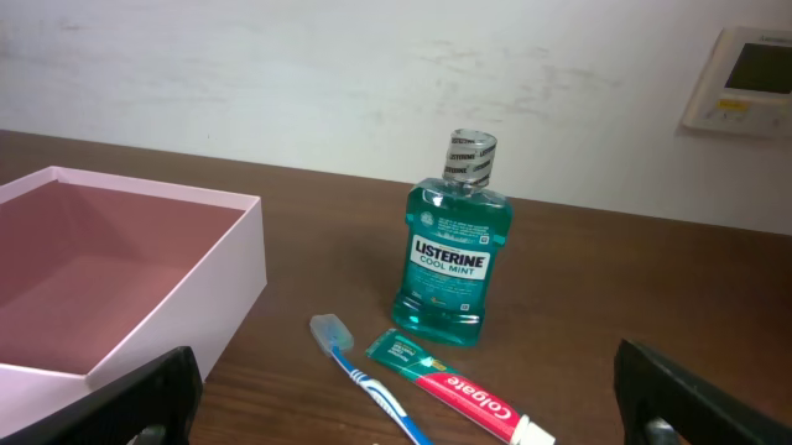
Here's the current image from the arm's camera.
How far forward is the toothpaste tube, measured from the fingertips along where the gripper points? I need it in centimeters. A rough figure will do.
approximately 14 cm
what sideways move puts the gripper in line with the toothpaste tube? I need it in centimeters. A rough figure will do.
right 3 cm
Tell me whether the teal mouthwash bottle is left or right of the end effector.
right
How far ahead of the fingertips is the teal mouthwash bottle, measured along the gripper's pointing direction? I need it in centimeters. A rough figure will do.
approximately 18 cm
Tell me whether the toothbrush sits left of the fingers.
yes
